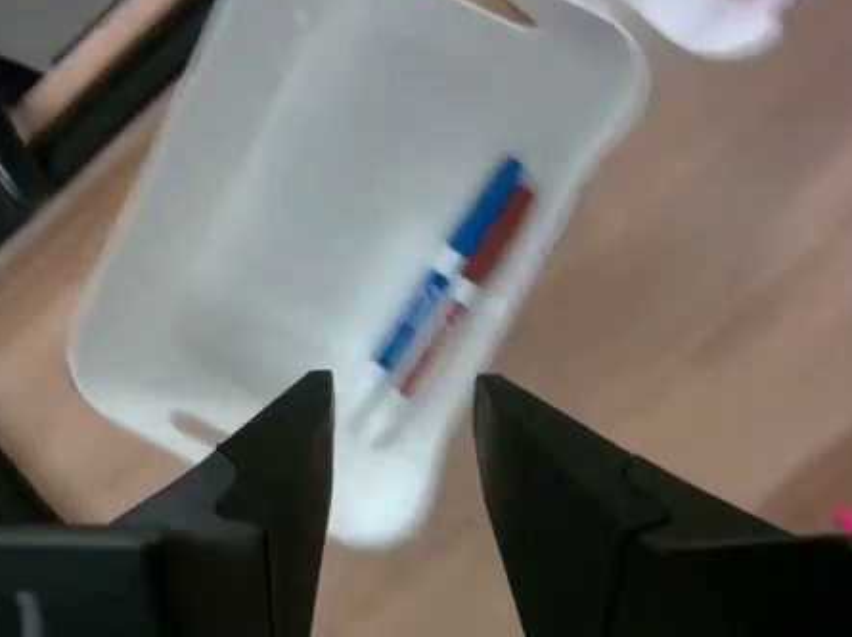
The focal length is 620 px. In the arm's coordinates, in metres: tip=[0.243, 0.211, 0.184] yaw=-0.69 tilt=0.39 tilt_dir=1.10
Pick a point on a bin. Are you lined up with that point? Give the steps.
Bin: pixel (297, 176)
Spot straight below the gripper: (418, 353)
Offset right in the image ≈ -0.053 m
Offset up in the image ≈ 0.080 m
Image right, in the arm's axes = (cos(yaw), sin(yaw)) = (cos(-0.69), sin(-0.69)) = (0.771, -0.637)
Image up, in the arm's axes = (-sin(yaw), cos(yaw)) = (0.637, 0.771)
Move = offset right × image right + offset up × image up = -0.053 × (0.771, -0.637) + 0.080 × (0.637, 0.771) = (0.010, 0.095) m
Target = tip + move = (0.243, 0.211) + (0.010, 0.095) = (0.253, 0.306) m
Distance to move = √(0.010² + 0.095²) = 0.096 m
Lined up (within 0.02 m)? 0.096 ≥ 0.02, so no
